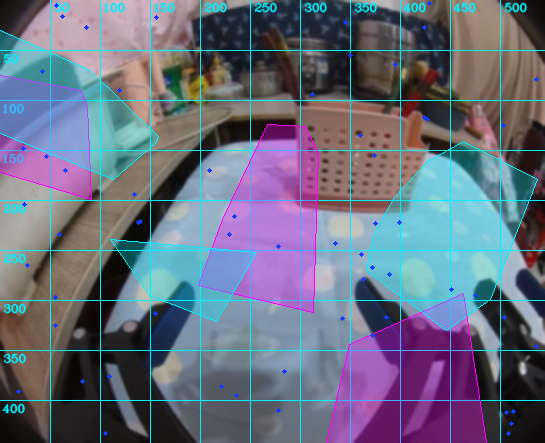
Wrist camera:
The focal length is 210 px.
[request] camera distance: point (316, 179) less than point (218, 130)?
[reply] yes
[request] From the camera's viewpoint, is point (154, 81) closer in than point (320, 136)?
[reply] no
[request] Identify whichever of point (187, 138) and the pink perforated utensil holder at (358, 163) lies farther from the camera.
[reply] point (187, 138)
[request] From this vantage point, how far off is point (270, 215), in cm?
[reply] 29.7
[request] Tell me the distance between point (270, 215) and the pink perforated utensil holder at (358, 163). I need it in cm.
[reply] 14.0
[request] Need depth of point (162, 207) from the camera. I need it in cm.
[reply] 47.5
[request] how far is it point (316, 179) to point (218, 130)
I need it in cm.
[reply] 50.1
